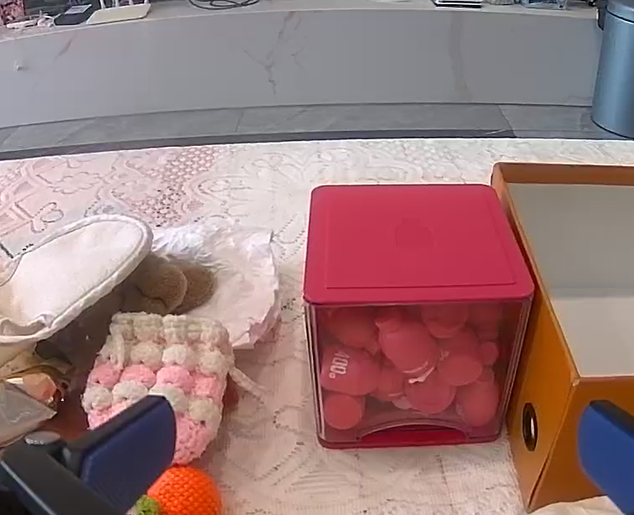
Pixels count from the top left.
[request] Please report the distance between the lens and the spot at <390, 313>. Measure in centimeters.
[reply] Depth: 32.2 cm.
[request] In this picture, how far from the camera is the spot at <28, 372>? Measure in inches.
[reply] Roughly 13.6 in.
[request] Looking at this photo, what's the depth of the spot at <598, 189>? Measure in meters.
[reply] The camera is 0.420 m from the spot at <598, 189>.
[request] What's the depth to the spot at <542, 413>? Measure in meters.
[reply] The depth is 0.297 m.
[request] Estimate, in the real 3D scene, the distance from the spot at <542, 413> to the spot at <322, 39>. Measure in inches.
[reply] Just about 63.7 in.
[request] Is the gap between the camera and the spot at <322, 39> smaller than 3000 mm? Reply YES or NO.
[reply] YES
